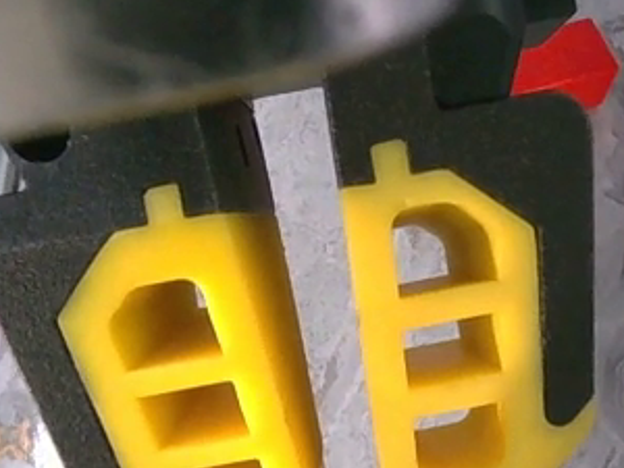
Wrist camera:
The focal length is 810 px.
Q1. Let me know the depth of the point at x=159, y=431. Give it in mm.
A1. 93

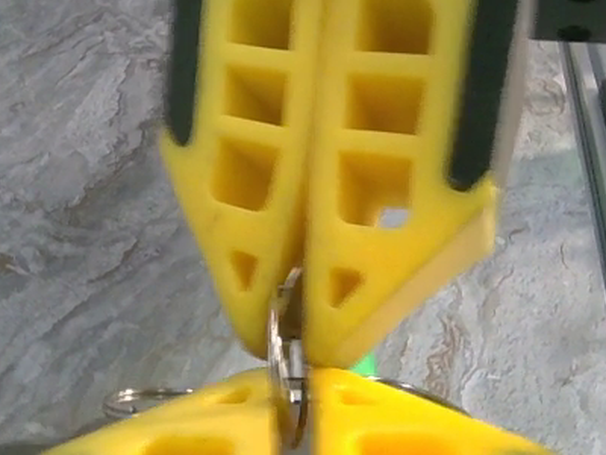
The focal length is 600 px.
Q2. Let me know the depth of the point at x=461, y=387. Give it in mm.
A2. 290

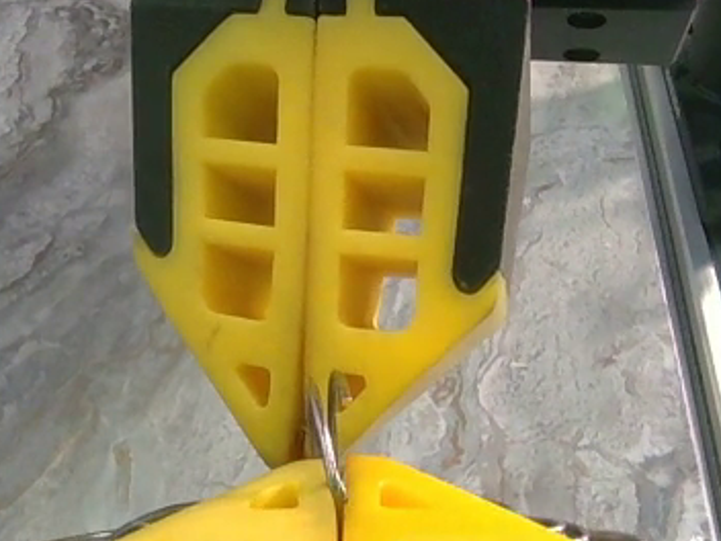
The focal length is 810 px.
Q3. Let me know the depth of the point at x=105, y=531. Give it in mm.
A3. 270

